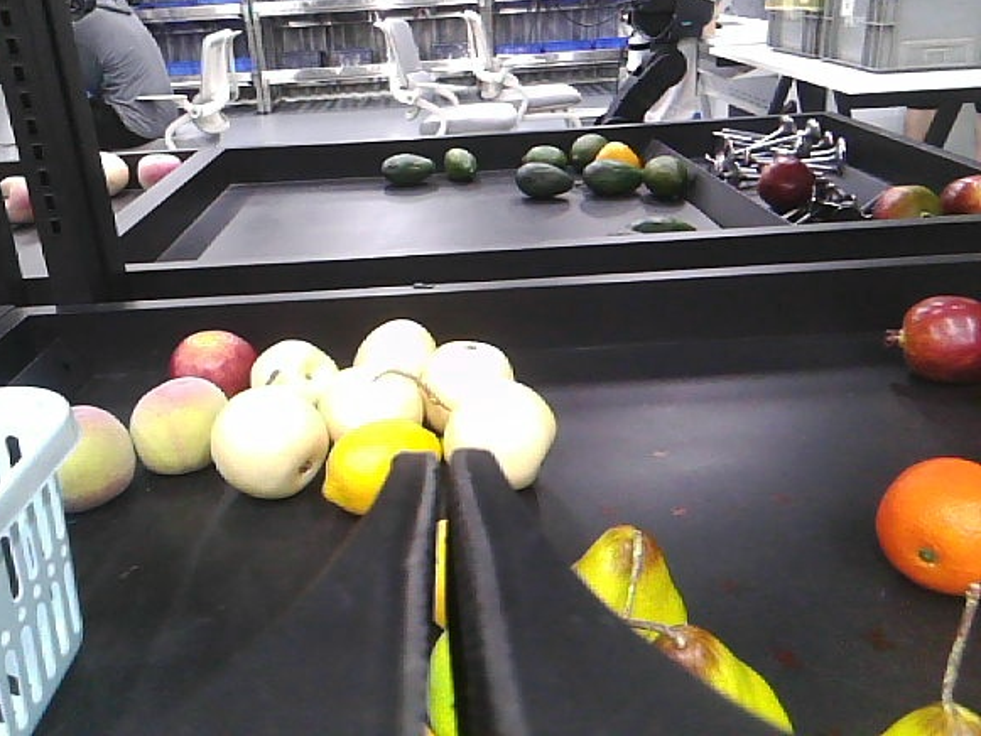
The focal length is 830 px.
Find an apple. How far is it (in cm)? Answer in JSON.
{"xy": [269, 436], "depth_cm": 60.4}
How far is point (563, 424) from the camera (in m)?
0.71
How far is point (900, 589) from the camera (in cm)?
50.3
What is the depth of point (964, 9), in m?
1.91
